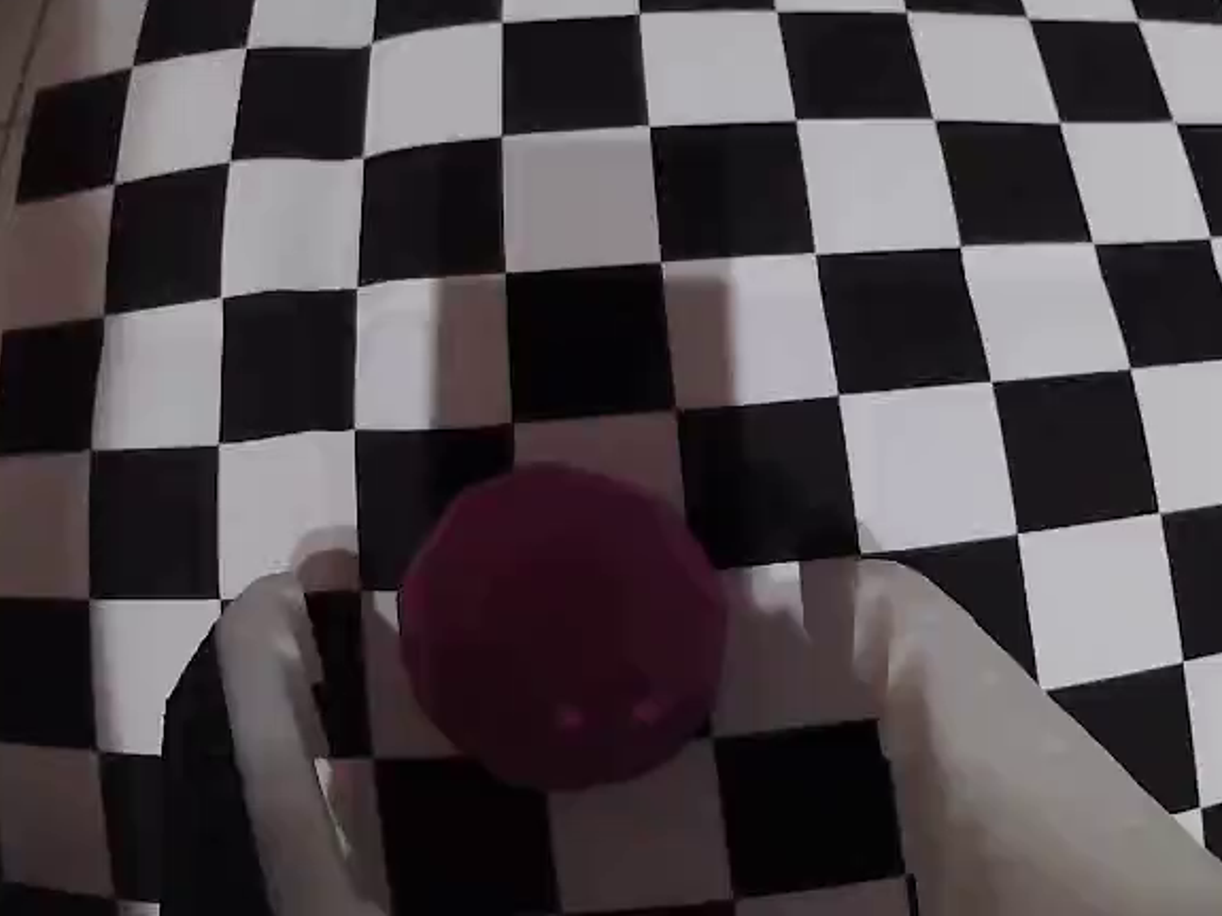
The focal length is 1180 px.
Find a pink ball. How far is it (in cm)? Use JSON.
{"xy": [562, 630], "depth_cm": 10.7}
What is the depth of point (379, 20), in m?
0.16
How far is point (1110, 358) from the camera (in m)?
0.15
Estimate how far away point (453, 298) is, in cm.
14.7
